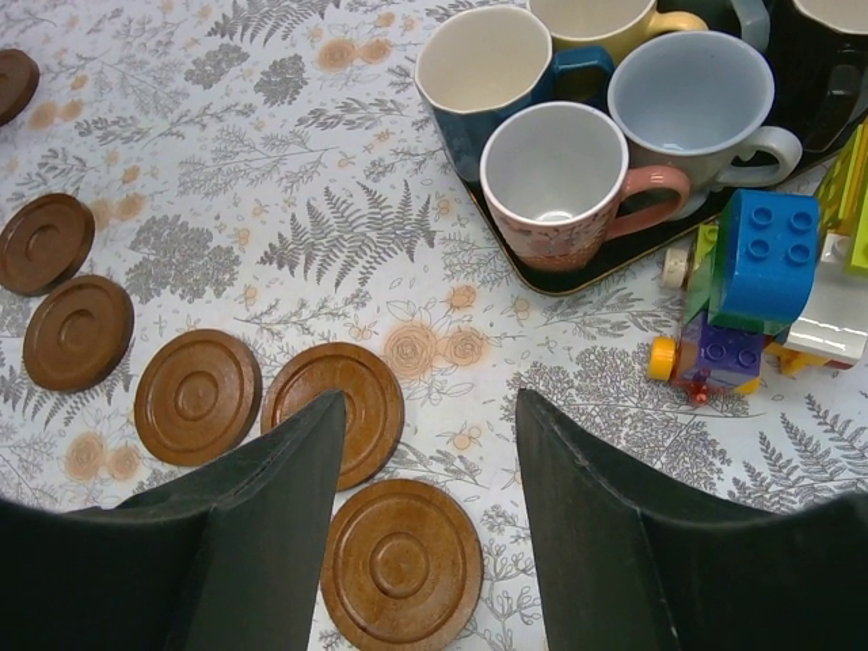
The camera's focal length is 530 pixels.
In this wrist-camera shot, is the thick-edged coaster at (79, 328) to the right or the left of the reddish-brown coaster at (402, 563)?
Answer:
left
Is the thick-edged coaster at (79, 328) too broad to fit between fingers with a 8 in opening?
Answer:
no
